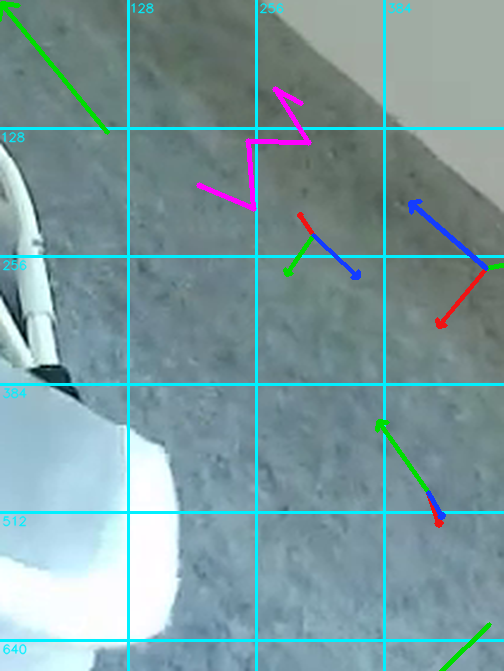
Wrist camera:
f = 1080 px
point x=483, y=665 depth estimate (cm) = 35
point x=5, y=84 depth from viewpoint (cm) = 37
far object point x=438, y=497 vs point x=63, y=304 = point x=438, y=497
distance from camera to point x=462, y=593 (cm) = 37
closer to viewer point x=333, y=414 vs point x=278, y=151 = point x=333, y=414
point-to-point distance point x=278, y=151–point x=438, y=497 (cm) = 16
